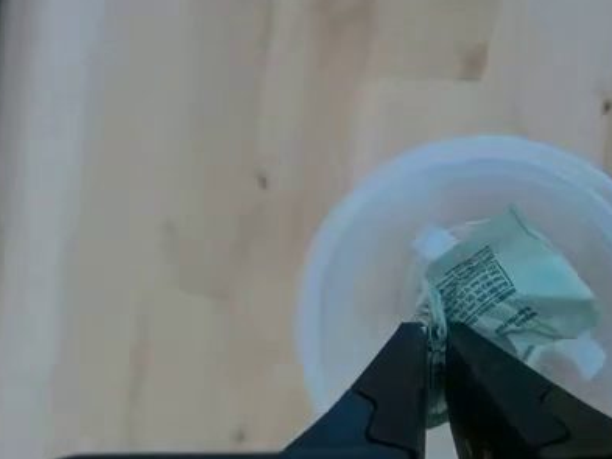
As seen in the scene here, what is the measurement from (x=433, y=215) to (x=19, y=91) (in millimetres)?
241

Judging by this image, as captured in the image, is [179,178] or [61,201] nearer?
[179,178]

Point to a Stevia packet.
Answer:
[510, 283]

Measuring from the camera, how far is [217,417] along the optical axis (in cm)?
22.9

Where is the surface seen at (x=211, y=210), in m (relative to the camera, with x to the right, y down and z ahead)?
(-0.041, -0.008, 0.235)

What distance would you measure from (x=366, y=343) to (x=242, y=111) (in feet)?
0.430

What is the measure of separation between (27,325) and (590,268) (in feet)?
0.875

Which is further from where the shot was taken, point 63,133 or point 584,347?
point 63,133

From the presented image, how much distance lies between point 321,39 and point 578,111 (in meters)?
0.108

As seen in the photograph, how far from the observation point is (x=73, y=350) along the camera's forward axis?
0.264 metres

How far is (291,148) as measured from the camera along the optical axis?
0.723ft

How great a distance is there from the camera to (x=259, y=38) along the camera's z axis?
0.229 m

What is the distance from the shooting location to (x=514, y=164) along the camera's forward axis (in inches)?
5.40

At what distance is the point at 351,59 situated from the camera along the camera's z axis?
0.211 meters

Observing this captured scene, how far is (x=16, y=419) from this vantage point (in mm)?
278

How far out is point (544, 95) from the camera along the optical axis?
178mm

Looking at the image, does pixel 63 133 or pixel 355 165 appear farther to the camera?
pixel 63 133

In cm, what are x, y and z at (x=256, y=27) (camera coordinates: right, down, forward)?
(-2.1, -8.9, 23.0)
